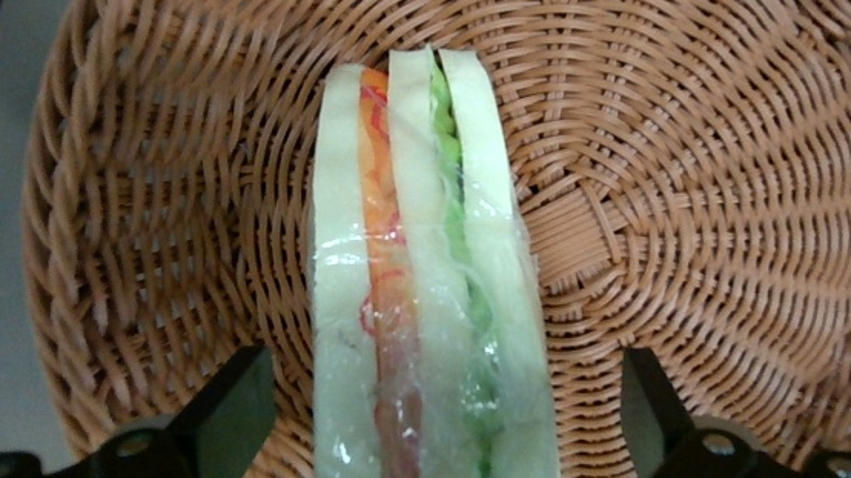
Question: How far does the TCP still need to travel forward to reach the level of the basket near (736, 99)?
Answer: 1.6 inches

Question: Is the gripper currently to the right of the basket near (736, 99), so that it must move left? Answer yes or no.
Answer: No

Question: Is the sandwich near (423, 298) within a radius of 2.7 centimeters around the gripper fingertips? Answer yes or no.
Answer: No

